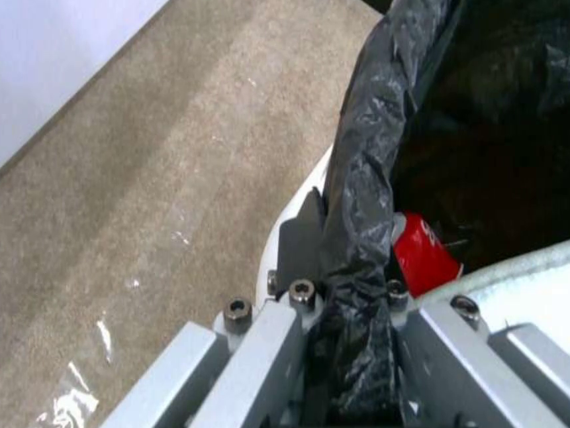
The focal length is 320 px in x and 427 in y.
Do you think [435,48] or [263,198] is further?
[263,198]

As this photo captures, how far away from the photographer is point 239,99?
0.61m

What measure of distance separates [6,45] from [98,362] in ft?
0.97

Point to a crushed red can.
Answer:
(422, 254)

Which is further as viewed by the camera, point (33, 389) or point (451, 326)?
point (33, 389)

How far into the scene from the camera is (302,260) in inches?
4.19

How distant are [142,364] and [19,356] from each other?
13.1cm

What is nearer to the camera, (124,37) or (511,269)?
(511,269)

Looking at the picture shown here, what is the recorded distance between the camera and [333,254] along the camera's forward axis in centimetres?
9.5

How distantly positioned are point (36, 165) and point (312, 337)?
0.53 meters

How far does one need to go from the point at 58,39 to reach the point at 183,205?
230 mm

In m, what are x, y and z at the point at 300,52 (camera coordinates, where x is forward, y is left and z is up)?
(0.703, -0.033, 0.264)

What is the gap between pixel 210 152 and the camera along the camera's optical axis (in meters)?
0.55

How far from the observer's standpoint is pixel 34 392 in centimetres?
37.0

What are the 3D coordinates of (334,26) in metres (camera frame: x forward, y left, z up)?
(0.768, -0.119, 0.337)

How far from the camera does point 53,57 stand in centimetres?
44.7

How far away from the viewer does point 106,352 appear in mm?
400

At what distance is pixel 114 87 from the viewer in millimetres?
552
